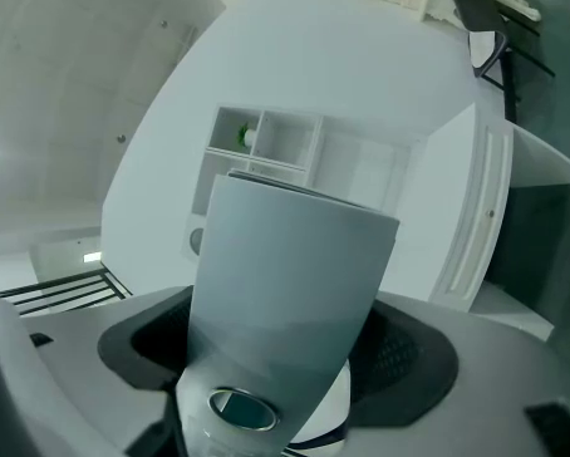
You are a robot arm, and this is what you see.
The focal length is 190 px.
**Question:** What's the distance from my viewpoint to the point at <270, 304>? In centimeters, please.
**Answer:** 8.0cm

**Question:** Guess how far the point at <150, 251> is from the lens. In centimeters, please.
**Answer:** 157.3cm

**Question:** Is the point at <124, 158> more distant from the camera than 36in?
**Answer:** yes

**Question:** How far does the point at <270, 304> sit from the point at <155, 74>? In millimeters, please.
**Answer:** 4898mm

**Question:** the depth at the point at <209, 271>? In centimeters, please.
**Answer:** 7.9cm

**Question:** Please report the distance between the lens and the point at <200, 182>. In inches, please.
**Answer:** 41.5in

